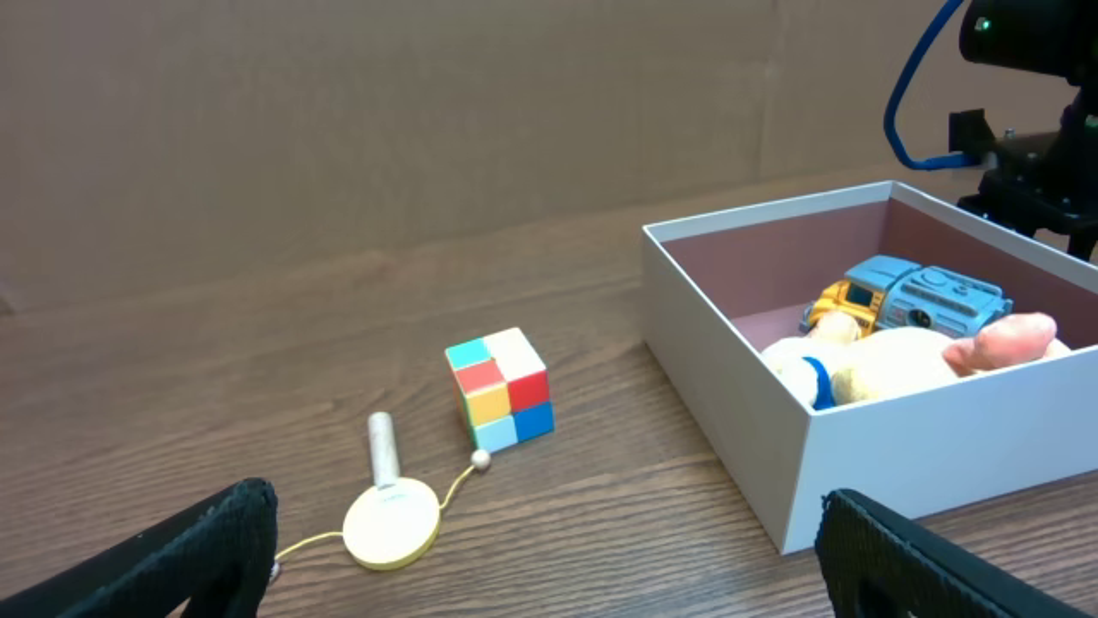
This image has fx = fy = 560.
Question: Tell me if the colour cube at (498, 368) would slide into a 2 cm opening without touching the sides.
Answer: No

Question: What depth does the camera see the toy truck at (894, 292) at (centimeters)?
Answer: 32

